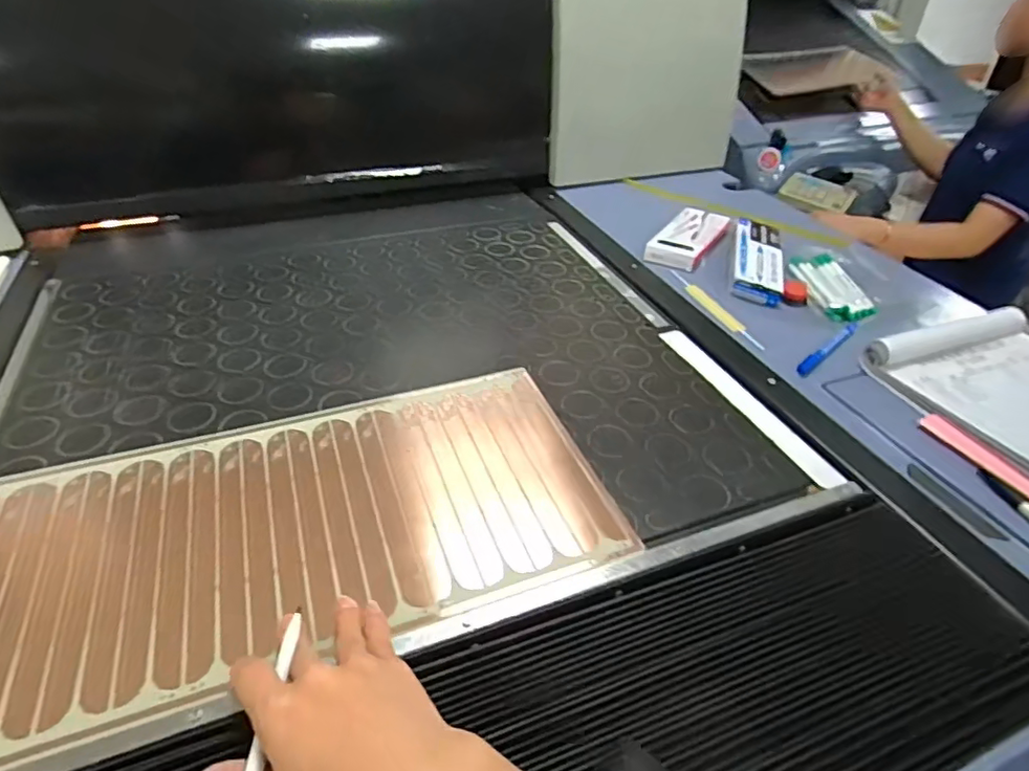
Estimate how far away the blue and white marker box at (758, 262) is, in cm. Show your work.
Endpoints: (762, 224), (756, 303)
Physical size ≈ 11.1 cm
Apparent size = sqrt((762 - 756)^2 + (303 - 224)^2) = 79 px
Focal length ≈ 590 px
Distance from the camera = focal length * physical size / apparent size = 590 * 11.1 / 79 = 82.9 cm
